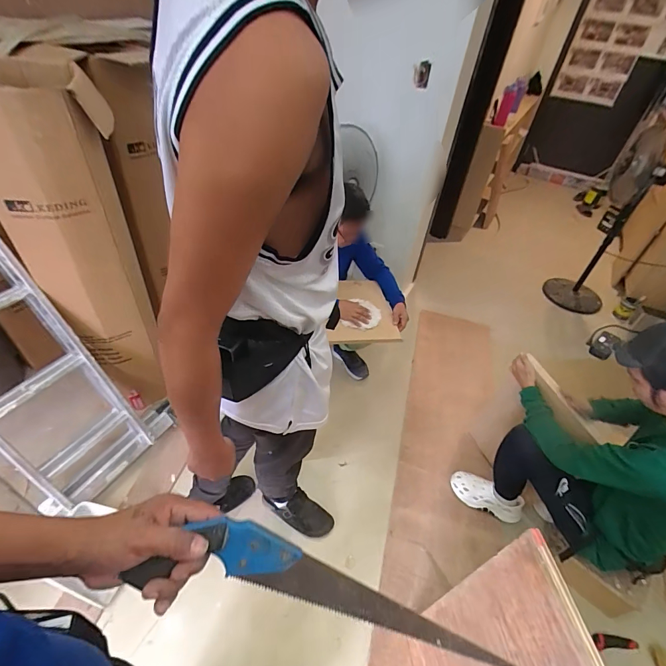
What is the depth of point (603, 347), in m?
1.009
